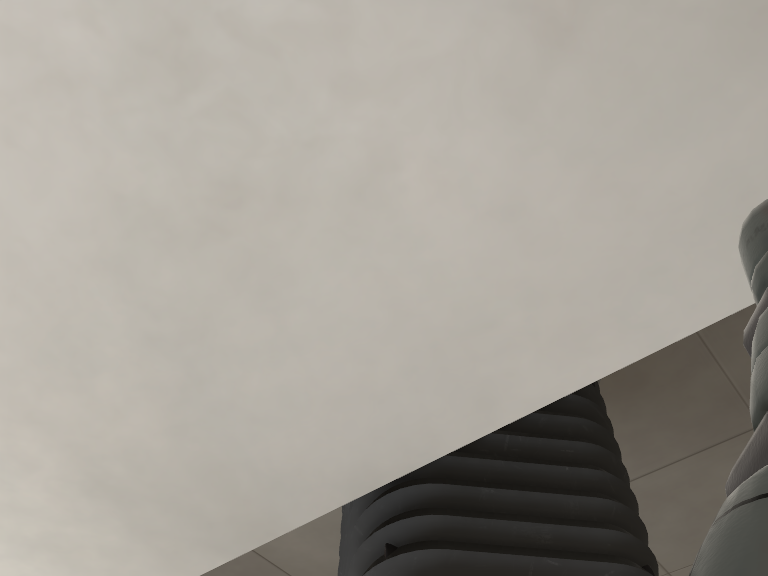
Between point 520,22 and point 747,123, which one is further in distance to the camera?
point 747,123

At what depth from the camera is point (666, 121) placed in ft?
1.34

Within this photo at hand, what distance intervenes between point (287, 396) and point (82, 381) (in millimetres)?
148

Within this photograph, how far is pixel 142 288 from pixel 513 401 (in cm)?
27.2

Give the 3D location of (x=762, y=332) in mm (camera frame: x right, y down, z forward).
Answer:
(53, 6, 104)

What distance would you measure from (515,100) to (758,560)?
0.36 m

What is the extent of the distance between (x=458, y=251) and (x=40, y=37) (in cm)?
26.2

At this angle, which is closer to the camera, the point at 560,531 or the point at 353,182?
the point at 353,182

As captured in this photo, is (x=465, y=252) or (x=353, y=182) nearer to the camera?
(x=353, y=182)

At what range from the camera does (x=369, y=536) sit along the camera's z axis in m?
0.71

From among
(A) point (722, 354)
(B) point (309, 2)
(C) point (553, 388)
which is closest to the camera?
(B) point (309, 2)

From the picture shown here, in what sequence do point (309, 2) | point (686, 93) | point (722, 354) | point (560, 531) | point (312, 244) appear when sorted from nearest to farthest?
point (309, 2)
point (686, 93)
point (312, 244)
point (560, 531)
point (722, 354)

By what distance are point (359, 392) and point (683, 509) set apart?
4.937 ft

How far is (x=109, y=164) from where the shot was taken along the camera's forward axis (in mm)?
427

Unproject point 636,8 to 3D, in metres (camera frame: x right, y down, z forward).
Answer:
(0.127, -0.141, 0.371)

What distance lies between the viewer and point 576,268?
1.534 ft

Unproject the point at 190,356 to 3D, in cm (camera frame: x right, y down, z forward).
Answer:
(-13.6, 4.8, 51.6)

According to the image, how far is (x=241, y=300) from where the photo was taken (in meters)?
0.49

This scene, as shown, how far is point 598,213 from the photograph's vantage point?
17.45 inches

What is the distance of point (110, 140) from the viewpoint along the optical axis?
0.42m

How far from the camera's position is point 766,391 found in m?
0.09

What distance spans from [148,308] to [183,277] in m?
0.04

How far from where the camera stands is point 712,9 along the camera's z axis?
37.1cm
